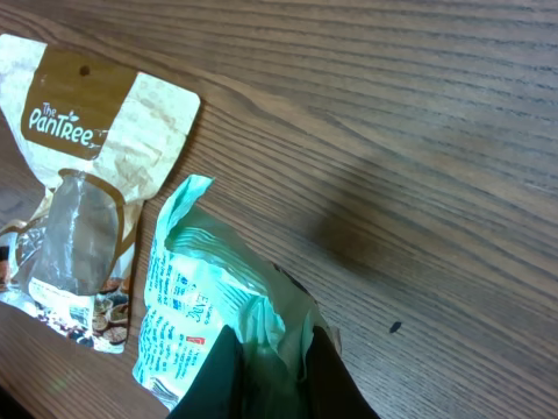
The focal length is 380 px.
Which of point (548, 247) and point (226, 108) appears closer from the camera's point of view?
point (548, 247)

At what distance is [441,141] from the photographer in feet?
0.644

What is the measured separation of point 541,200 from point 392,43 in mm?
110

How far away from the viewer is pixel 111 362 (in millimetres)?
322

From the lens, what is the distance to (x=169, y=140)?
24.8 cm

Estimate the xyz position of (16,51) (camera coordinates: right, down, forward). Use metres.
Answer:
(-0.181, -0.109, 0.261)

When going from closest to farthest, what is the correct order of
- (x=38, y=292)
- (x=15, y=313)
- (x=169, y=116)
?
(x=169, y=116) < (x=38, y=292) < (x=15, y=313)

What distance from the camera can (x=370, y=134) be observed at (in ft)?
0.693

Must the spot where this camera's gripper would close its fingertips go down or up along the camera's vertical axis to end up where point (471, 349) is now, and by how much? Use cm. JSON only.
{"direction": "down", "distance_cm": 4.1}

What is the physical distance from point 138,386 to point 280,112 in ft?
0.814

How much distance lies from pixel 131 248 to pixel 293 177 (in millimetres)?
139

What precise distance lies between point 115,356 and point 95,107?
20.5 cm

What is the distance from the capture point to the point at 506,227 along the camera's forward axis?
18.7 centimetres

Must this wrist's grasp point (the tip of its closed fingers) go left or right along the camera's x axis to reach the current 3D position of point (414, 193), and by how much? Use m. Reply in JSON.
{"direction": "right", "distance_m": 0.072}

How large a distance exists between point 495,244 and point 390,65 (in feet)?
0.360

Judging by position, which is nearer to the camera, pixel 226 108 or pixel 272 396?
pixel 272 396

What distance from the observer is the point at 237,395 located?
0.062 meters

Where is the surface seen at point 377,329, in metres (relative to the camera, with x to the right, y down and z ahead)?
(0.058, 0.071, 0.221)

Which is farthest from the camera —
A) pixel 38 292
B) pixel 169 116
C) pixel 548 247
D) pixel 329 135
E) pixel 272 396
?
pixel 38 292

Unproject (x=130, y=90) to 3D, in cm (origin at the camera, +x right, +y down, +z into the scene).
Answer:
(-9.6, -7.7, 24.4)

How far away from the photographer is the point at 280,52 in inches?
9.04

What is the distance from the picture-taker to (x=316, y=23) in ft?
0.716

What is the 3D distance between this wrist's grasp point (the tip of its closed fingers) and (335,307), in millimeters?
142

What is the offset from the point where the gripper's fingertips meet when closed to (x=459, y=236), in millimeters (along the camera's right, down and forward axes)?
(94, -20, 102)

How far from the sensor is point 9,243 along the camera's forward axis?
1.004 ft

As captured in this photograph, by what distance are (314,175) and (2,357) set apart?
0.387 metres

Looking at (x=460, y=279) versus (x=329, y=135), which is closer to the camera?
(x=460, y=279)
